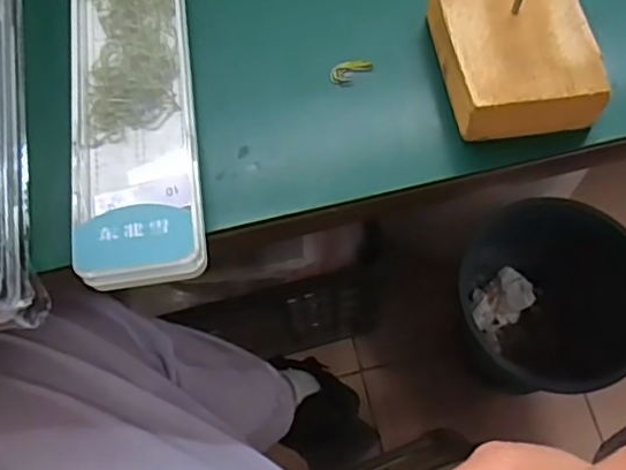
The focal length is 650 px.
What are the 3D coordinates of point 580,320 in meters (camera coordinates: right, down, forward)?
(0.373, 0.120, 0.888)

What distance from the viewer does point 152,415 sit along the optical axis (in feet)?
1.324

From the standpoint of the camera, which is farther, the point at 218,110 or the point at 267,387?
the point at 267,387

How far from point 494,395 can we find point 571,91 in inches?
28.43

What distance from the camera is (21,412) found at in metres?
0.386

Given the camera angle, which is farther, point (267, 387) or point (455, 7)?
point (267, 387)

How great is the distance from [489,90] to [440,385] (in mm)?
740

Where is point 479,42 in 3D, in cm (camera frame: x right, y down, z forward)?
(8.0, -9.2, 30.7)

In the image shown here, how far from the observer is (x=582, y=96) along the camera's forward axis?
29.7 cm

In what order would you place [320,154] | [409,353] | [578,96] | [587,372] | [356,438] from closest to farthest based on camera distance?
[578,96], [320,154], [356,438], [587,372], [409,353]

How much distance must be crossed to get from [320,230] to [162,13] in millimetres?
422

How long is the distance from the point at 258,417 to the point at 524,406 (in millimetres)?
471

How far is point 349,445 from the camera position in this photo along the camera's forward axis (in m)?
0.757

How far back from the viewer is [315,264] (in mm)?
762

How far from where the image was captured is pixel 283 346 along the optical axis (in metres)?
0.939

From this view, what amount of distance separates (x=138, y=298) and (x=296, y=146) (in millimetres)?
509

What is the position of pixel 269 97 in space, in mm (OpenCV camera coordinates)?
(-23, -73, 345)

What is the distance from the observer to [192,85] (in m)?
0.345

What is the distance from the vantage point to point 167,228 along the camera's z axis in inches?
11.66

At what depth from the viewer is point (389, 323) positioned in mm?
990

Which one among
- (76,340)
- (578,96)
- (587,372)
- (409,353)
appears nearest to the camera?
(578,96)

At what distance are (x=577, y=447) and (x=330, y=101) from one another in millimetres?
776

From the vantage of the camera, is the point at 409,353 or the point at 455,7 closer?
the point at 455,7
